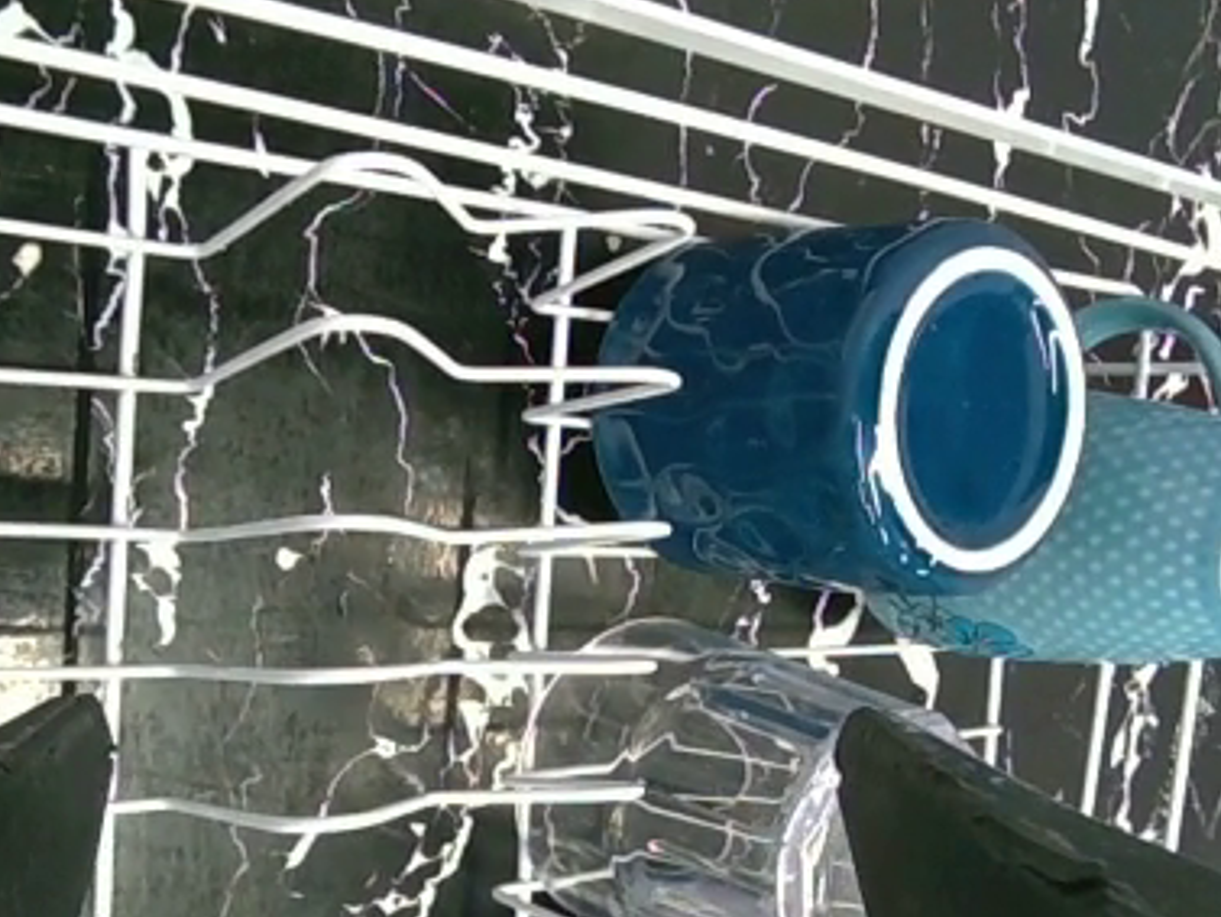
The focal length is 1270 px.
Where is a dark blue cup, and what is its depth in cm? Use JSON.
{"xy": [872, 422], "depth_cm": 25.6}
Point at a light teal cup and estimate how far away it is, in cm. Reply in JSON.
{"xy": [1183, 552], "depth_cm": 30.4}
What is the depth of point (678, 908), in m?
0.28
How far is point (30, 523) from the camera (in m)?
0.28
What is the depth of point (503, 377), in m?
0.27
